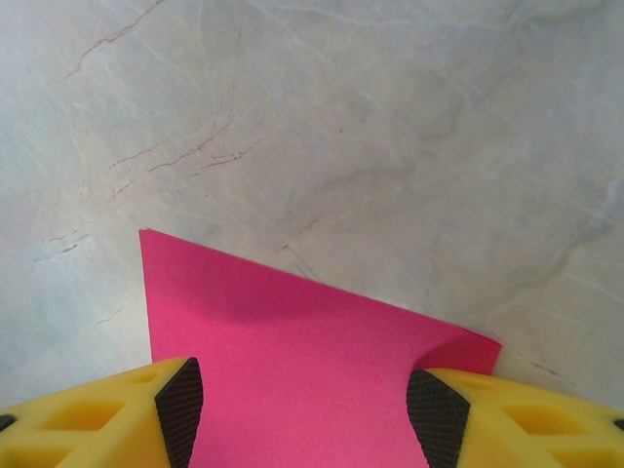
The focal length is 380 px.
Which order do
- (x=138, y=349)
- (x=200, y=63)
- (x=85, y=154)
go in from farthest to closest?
(x=138, y=349) > (x=85, y=154) > (x=200, y=63)

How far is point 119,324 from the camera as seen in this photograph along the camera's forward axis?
0.128 meters

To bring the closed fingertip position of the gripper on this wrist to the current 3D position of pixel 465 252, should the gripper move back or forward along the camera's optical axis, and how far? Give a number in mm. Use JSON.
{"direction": "back", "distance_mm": 19}

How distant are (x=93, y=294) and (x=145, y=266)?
0.102ft

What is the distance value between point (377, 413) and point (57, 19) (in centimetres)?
12.7

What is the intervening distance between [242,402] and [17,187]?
10.1 cm

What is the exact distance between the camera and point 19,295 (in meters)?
0.148

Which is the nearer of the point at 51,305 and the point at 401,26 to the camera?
the point at 401,26

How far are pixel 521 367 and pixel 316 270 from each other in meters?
0.047

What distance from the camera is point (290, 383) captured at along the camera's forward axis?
106 mm

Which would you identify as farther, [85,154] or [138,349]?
[138,349]

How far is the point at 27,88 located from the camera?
106 millimetres

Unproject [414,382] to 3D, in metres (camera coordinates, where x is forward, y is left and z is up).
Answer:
(0.089, -0.025, -0.034)

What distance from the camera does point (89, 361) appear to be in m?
0.145

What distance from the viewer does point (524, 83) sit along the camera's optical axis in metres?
0.061

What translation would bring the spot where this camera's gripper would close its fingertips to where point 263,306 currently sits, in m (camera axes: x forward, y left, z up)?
(0.006, 0.013, 0.017)

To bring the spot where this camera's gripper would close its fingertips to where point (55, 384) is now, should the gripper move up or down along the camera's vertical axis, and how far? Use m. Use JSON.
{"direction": "down", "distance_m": 0.029}

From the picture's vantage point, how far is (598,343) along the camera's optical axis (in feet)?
0.231

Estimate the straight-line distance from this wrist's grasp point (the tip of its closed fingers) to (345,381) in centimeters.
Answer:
1.0

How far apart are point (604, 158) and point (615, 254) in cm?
1.7

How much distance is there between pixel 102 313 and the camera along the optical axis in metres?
0.130

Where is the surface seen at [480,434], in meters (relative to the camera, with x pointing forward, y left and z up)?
(0.064, -0.029, -0.034)

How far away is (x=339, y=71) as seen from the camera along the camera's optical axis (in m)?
0.072

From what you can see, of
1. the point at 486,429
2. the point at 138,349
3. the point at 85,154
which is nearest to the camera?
the point at 486,429

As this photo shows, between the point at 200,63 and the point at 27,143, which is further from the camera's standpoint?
the point at 27,143

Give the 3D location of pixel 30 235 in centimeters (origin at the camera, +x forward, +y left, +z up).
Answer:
(13.1, 9.5, 0.0)
